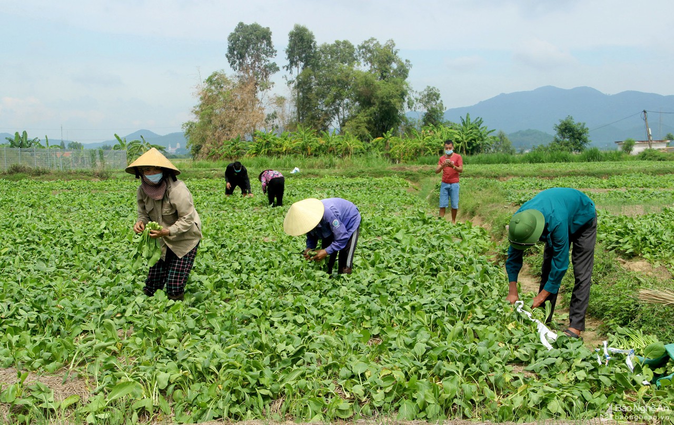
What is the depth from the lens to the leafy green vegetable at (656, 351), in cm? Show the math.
Edge pixels: (643, 350), (665, 350)
True size across the view ~ 16.2 cm
Apparent size = 665 - 643 = 22 px
Focal length ~ 510 px
Distance from the camera = focal length * true size / apparent size = 510 * 16.2 / 22 = 375.5 cm
